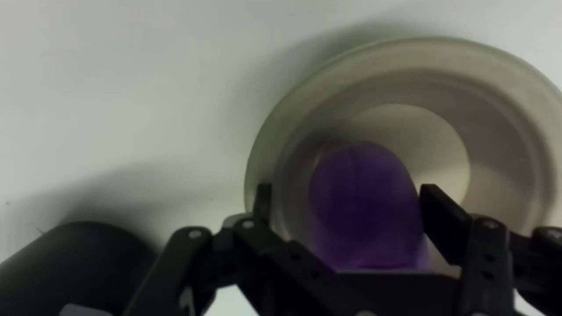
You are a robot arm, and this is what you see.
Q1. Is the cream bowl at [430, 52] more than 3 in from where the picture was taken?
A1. Yes

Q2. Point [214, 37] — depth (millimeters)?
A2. 172 mm or so.

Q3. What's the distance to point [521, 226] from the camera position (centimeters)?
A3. Depth: 16.1 cm.

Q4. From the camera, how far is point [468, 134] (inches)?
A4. I'd say 6.8 in.

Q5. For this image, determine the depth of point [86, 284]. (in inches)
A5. The depth is 6.5 in.

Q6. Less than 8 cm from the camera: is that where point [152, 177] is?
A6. No

